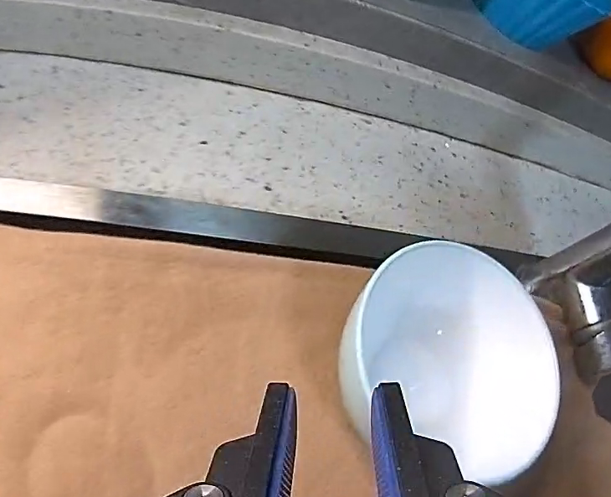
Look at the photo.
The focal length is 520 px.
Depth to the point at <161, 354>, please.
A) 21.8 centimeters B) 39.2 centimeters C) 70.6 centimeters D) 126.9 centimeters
A
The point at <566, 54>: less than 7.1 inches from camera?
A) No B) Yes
A
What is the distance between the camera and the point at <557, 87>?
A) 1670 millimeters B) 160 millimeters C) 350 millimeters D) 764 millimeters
C
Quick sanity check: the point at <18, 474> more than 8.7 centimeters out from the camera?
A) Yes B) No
A
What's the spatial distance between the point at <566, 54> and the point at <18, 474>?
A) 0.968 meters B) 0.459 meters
B
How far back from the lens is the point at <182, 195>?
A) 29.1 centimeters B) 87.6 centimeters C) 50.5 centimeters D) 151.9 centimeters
A
